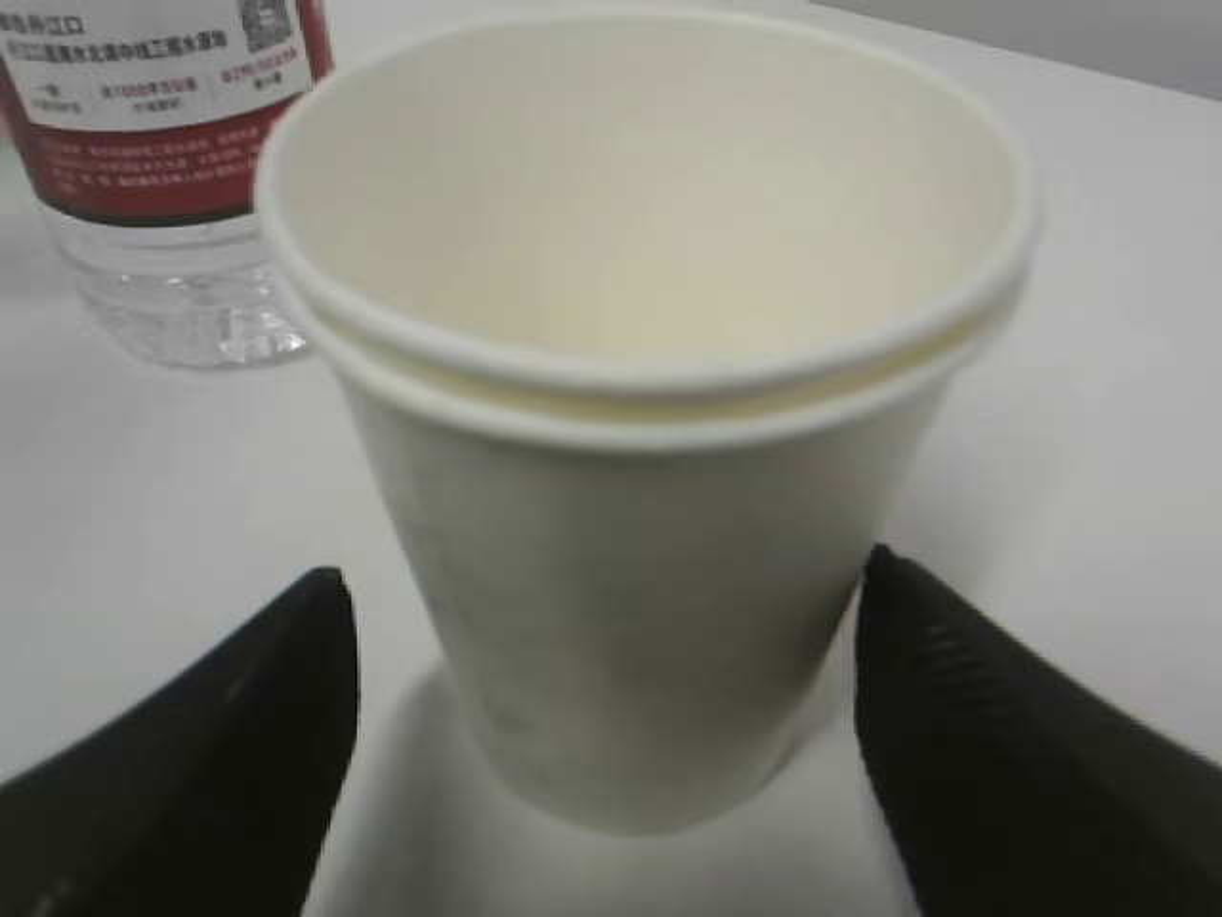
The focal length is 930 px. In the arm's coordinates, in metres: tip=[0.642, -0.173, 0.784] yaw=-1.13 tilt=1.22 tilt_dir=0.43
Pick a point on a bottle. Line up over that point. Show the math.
Bottle: pixel (142, 106)
Going straight down, the gripper lands at: (596, 736)
Error right in the picture ≈ -0.078 m
Error up in the picture ≈ 0.085 m
Picture right, in the arm's axes = (cos(yaw), sin(yaw)) = (cos(-1.13), sin(-1.13)) = (0.427, -0.904)
Picture up, in the arm's axes = (-sin(yaw), cos(yaw)) = (0.904, 0.427)
Move = error right × picture right + error up × picture up = -0.078 × (0.427, -0.904) + 0.085 × (0.904, 0.427) = (0.044, 0.107) m
New position = tip + move = (0.642, -0.173) + (0.044, 0.107) = (0.686, -0.066) m
Distance to move = √(0.044² + 0.107²) = 0.116 m
Lined up before moving (within 0.02 m)? 0.116 ≥ 0.02, so no
